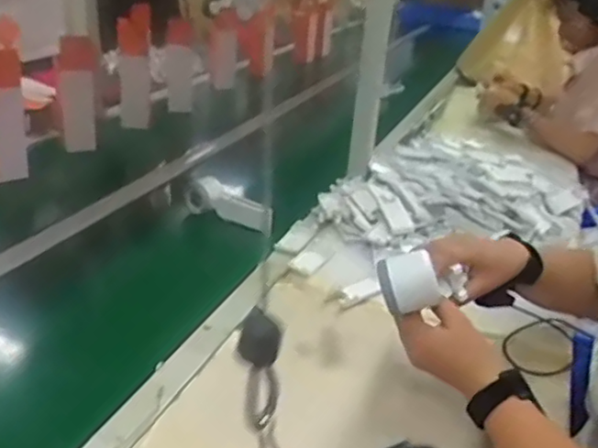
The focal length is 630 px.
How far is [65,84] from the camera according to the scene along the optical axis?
4.261 feet

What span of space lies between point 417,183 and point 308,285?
426 mm

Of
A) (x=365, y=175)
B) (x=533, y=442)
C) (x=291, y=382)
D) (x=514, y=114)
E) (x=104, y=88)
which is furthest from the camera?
(x=514, y=114)

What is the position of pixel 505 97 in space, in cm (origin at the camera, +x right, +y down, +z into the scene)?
(59.4, -36.3, 182.5)

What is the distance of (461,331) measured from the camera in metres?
0.66

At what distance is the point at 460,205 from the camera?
110.5 centimetres

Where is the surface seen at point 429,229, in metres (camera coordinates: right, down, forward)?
(0.221, 0.009, 1.070)

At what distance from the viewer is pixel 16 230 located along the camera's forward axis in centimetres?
127.3

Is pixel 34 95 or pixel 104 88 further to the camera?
pixel 104 88

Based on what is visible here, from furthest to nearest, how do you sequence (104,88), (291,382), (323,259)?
(104,88) → (323,259) → (291,382)

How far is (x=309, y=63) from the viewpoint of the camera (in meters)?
2.52

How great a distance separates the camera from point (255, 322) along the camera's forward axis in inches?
8.02

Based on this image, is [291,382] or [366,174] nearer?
[291,382]

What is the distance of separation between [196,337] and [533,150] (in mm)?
1294

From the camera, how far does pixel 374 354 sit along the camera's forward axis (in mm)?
799

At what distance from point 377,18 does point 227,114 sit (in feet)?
2.54

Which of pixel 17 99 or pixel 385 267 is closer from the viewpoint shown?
pixel 385 267

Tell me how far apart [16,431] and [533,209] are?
3.347 ft

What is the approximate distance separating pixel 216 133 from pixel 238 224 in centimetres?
82.0

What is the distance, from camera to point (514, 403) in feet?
2.03

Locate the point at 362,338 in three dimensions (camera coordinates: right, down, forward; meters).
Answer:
(0.088, 0.158, 0.872)

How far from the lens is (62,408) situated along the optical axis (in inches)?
46.22

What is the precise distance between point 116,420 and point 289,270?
351 millimetres
